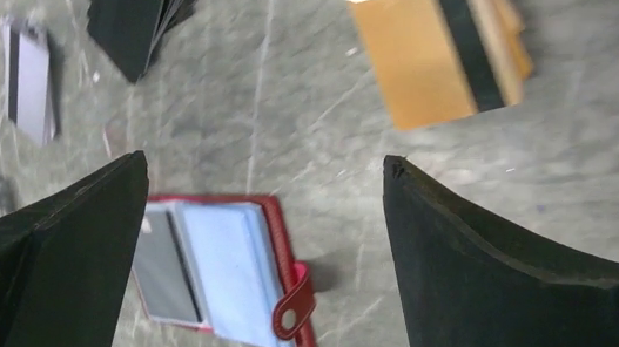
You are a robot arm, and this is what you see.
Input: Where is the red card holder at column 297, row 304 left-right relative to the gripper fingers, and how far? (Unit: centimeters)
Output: right 1.5 cm
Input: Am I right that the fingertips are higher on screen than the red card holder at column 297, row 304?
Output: yes
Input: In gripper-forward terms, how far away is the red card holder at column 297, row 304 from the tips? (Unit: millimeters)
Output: 16 mm
